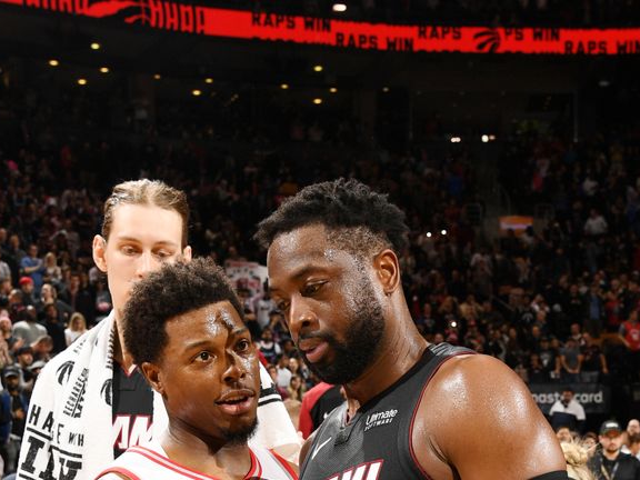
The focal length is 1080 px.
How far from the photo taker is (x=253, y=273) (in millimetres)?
17254

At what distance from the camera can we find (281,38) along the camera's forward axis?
2447 centimetres

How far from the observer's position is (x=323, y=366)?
2406mm

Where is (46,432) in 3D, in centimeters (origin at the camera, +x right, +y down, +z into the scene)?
(-92, 64, 363)

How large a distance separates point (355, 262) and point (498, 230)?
22.1 m

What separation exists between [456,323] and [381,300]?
15645 mm

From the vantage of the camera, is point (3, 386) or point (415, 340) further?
point (3, 386)

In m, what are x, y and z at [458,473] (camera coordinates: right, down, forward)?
(0.28, 0.47, 2.16)

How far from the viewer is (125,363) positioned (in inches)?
144

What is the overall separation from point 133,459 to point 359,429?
0.57m

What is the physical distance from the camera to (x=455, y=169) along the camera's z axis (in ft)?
82.9

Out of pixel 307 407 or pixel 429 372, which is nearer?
pixel 429 372

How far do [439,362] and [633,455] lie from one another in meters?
9.87

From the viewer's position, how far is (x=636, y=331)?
676 inches

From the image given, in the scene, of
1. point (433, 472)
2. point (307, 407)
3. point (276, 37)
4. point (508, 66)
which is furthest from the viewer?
point (508, 66)

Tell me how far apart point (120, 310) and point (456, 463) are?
5.01 feet

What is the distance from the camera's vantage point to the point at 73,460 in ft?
11.5

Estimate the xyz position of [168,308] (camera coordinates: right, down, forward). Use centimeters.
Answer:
(-39, 17, 275)

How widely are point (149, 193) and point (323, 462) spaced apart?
137cm

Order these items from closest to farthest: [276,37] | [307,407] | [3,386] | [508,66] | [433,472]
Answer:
[433,472] → [307,407] → [3,386] → [276,37] → [508,66]

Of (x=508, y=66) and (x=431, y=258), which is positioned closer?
(x=431, y=258)

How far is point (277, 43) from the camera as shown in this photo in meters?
27.0

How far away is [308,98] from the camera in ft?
95.6
